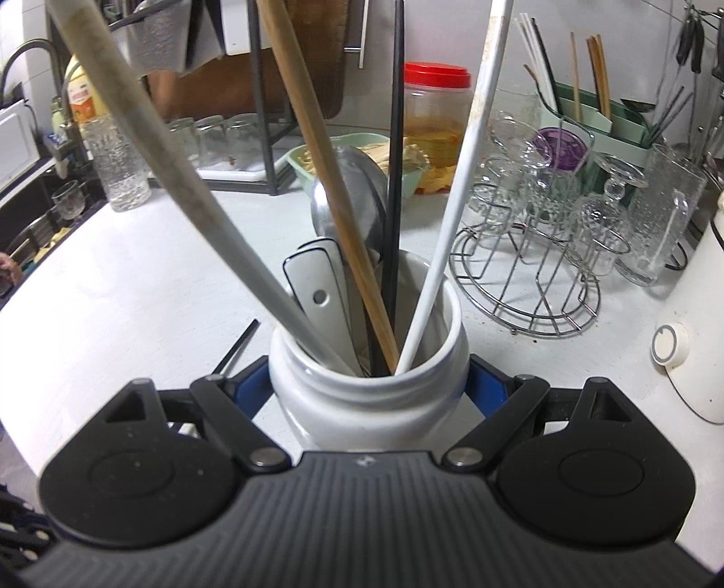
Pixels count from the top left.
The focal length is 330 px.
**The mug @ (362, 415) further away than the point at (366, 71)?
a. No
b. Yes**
a. No

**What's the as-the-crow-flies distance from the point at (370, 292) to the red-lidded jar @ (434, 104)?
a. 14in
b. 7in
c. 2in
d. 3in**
a. 14in

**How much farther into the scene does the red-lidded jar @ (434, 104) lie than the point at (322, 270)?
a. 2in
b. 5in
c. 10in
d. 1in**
c. 10in

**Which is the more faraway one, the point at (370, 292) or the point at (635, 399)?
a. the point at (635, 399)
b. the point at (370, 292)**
a. the point at (635, 399)

